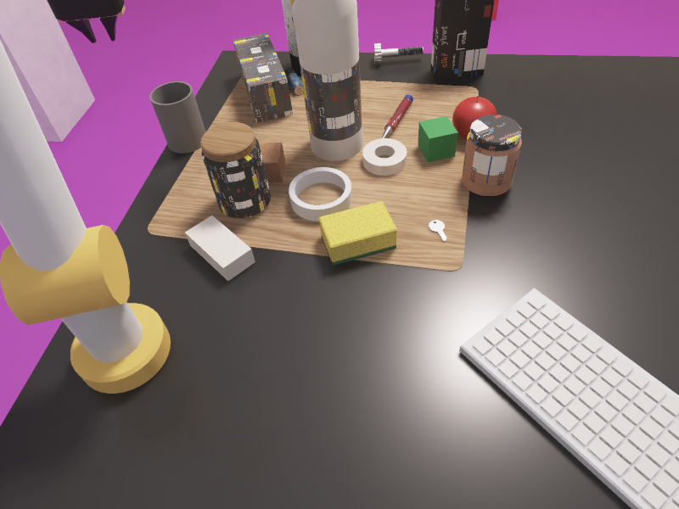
Question: Pick the farther one: the jar at (491, 154) or the box at (263, 77).
Answer: The box

Question: Pick the farther one: the surface at (73, 188) or the surface at (104, 319).
Answer: The surface at (73, 188)

Question: Pick the farther one: the surface at (285, 135) or the surface at (662, 432).
Answer: The surface at (285, 135)

Question: Pick the farther one: the surface at (618, 433) or the surface at (240, 212).
Answer: The surface at (240, 212)

